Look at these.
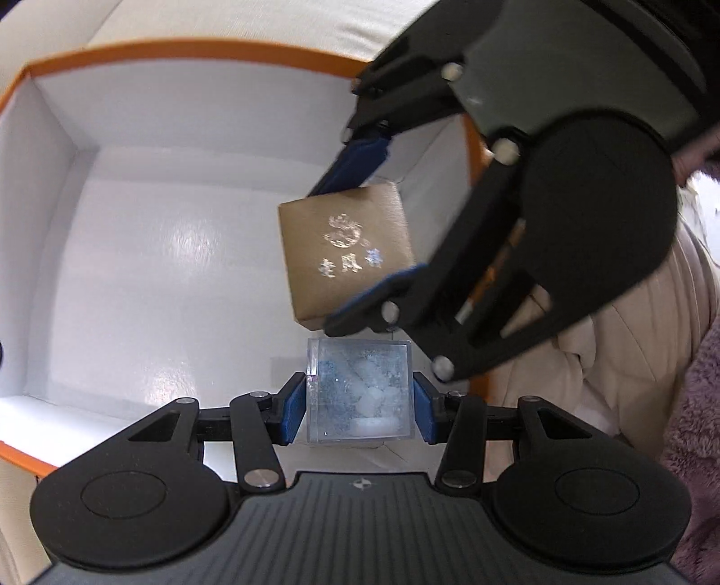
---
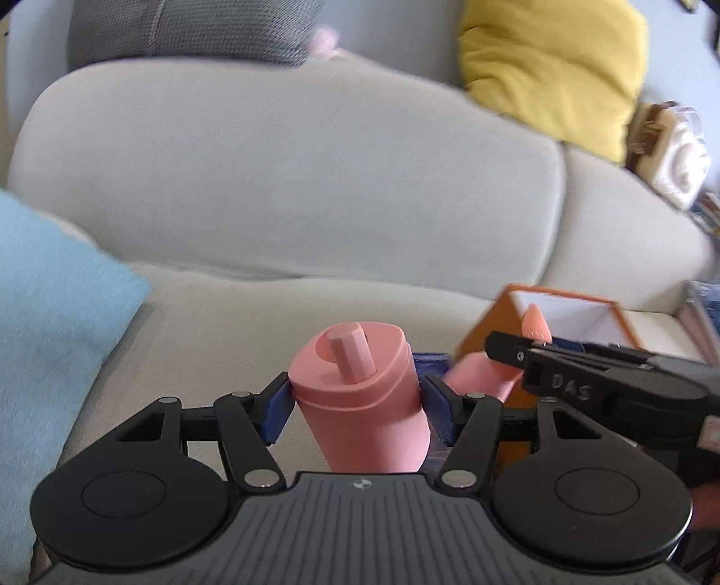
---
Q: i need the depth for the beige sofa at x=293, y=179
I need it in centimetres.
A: 39.5 cm
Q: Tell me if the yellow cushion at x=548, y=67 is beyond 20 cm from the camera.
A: yes
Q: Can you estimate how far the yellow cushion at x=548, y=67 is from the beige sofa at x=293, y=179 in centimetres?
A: 45.8 cm
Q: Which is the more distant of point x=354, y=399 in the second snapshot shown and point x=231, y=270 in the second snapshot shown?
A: point x=231, y=270 in the second snapshot shown
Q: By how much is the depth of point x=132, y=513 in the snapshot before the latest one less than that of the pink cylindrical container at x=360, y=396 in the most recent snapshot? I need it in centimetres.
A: 7.6 cm
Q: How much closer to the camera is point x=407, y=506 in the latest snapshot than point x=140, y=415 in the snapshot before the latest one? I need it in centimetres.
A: 12.5 cm
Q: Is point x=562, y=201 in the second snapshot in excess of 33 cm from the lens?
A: yes
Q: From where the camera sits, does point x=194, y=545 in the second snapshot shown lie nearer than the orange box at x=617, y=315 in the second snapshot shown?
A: yes
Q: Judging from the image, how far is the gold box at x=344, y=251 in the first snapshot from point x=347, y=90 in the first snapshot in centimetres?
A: 10.7 cm
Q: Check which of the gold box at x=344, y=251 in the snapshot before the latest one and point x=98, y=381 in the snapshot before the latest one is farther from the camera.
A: point x=98, y=381 in the snapshot before the latest one
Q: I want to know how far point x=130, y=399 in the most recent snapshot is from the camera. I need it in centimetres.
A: 25.3 cm
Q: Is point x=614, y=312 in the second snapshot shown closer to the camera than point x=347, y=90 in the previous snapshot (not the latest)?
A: no
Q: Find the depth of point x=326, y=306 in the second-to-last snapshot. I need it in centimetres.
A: 13.2 cm
